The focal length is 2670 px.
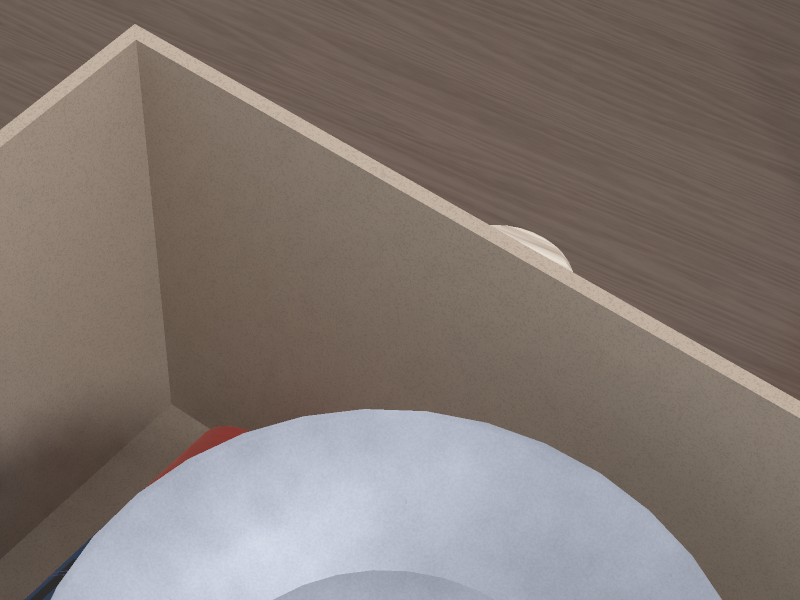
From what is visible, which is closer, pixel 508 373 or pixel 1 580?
pixel 508 373

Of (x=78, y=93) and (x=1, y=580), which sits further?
(x=1, y=580)

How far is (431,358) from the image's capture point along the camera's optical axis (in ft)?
3.335

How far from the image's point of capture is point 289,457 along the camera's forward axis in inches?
36.34

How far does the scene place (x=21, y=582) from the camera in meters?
1.112

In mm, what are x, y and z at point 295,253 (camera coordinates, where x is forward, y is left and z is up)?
(1034, 40, 18)

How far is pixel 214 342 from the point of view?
1.118 meters

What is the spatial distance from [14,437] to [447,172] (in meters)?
1.516

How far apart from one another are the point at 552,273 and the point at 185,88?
0.171 m

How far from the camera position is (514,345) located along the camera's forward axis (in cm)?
97.5

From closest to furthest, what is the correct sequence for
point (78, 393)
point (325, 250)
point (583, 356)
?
point (583, 356), point (325, 250), point (78, 393)

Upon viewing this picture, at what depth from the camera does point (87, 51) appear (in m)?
2.687

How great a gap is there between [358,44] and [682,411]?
179.2 centimetres

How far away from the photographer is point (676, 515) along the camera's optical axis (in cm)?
97.4

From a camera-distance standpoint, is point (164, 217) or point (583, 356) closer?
point (583, 356)

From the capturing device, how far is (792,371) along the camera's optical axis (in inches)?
94.79

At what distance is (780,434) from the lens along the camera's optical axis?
904 millimetres

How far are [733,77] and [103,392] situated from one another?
5.340ft

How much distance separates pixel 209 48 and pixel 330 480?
5.910ft

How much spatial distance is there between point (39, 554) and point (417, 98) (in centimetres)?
156.0

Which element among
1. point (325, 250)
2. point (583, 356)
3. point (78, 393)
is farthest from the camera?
point (78, 393)

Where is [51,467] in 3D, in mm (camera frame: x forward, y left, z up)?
(1118, 146, -70)

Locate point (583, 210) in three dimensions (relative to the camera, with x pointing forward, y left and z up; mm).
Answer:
(2541, -174, 85)
